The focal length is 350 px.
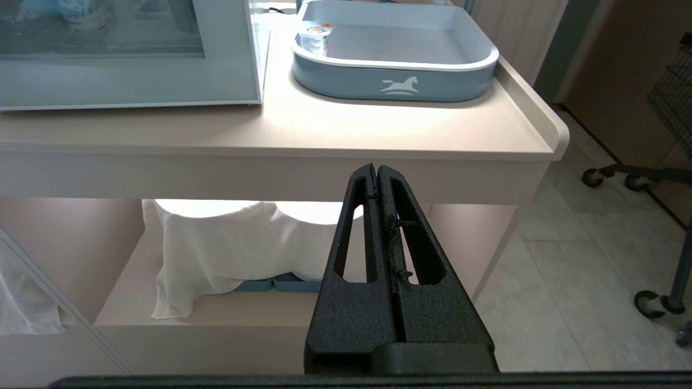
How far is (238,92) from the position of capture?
0.472m

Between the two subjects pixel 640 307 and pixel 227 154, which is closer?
pixel 227 154

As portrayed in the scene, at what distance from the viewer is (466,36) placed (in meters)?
0.685

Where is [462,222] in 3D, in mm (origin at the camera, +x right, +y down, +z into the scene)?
(245, 55, 749)

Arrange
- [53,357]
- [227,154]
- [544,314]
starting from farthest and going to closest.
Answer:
1. [544,314]
2. [53,357]
3. [227,154]

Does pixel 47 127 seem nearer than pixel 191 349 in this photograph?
Yes

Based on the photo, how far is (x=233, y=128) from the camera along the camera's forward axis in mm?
462

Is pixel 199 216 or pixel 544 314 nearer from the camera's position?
pixel 199 216

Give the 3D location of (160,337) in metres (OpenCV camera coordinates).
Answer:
(-0.435, 0.328, 0.810)

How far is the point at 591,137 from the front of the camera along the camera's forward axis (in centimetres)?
201.3

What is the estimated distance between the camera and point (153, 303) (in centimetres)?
80.6

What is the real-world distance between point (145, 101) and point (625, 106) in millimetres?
2310

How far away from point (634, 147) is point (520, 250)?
1.025 meters

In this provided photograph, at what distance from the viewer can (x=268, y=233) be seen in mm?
710

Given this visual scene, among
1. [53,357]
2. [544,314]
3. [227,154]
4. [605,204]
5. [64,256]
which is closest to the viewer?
[227,154]

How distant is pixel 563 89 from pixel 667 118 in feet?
3.068

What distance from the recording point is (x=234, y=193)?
0.493 meters

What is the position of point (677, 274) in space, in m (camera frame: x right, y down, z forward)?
(1.204, 0.281, 1.270)

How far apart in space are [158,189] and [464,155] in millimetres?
418

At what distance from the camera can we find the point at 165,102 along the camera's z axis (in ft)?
1.536

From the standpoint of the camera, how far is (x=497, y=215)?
59.2 centimetres

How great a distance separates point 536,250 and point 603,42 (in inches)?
55.34

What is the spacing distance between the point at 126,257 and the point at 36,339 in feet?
0.788
